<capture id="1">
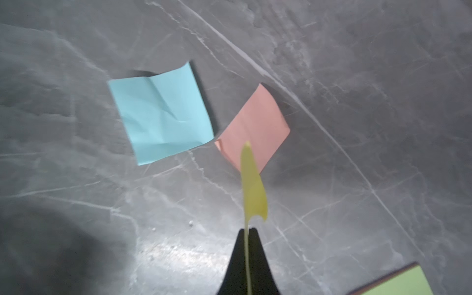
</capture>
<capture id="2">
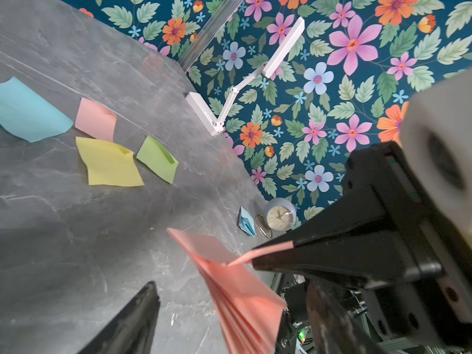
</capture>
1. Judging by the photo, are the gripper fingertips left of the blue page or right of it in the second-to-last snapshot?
right
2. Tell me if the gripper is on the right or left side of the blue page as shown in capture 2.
right
